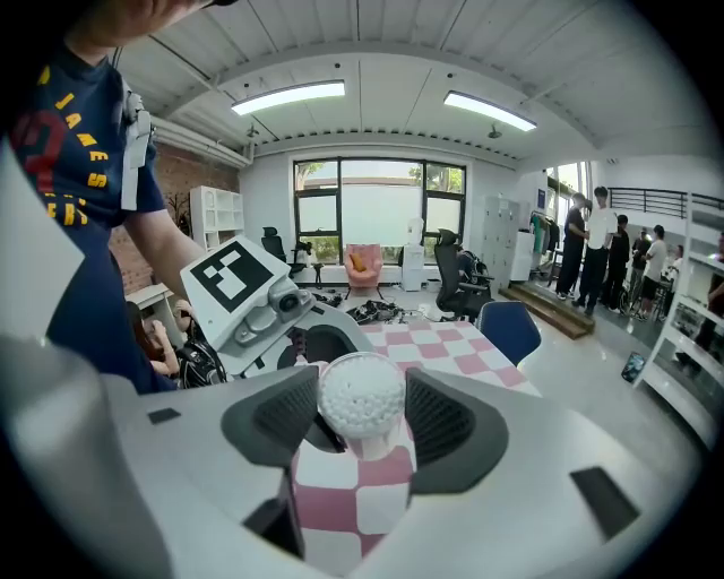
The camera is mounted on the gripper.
Looking at the lid seen at column 360, row 396 and the point at column 311, row 241, the one further back is the point at column 311, row 241.
The point at column 356, row 131 is more remote from the camera than the point at column 419, row 334 by 1.90 m.
Taking depth into account, the lid seen at column 360, row 396 and the point at column 311, row 241 are 3.72 m apart.
The point at column 373, row 310 lies at roughly 2.21 m from the camera.
The point at column 393, row 241 is at a depth of 3.45 m.
The distance between the lens and the point at column 333, row 143 is 2.54 m.
The camera is separated from the point at column 378, row 167 by 2.98 m.
The actual distance between the point at column 356, row 131 and the point at column 419, row 334 is close to 3.50 m.
